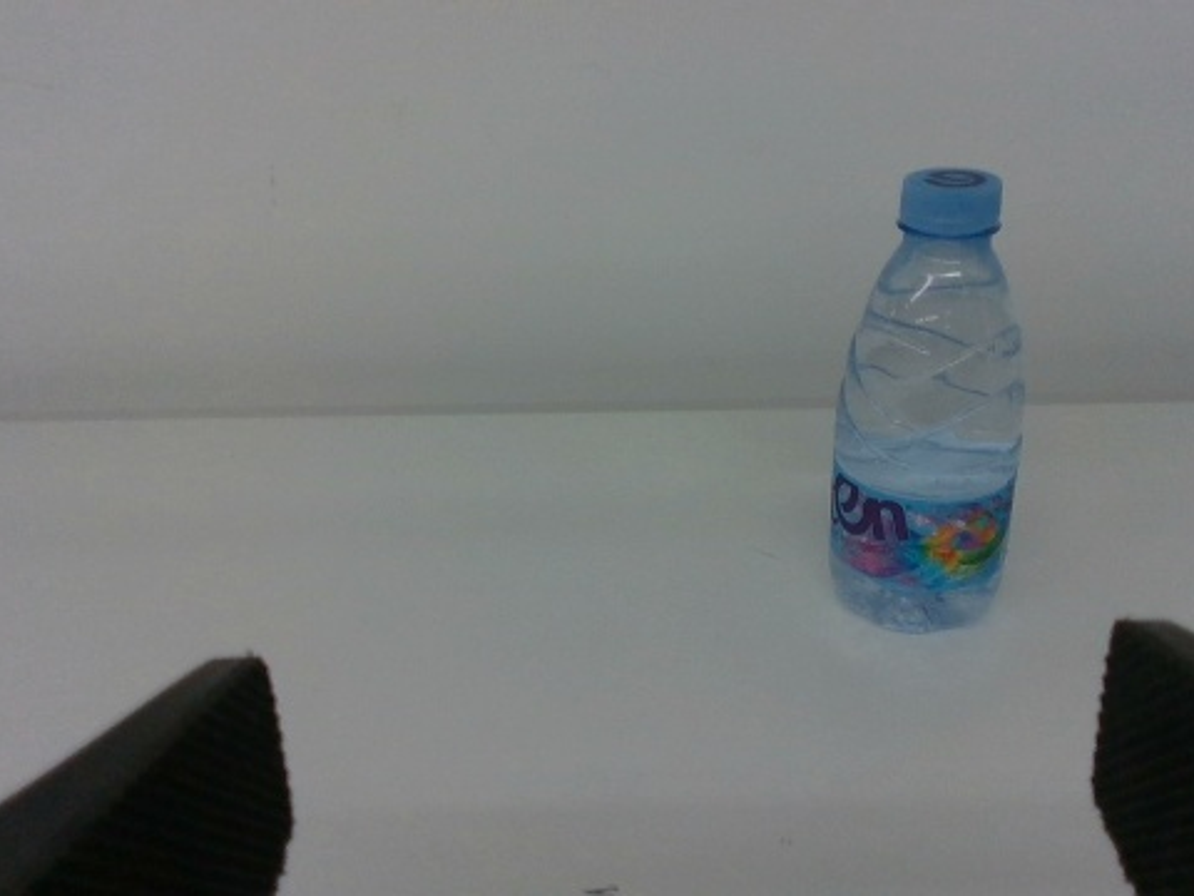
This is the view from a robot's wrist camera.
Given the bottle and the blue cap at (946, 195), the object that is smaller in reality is the blue cap.
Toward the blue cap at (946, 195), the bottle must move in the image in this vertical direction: up.
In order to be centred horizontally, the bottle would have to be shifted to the left.
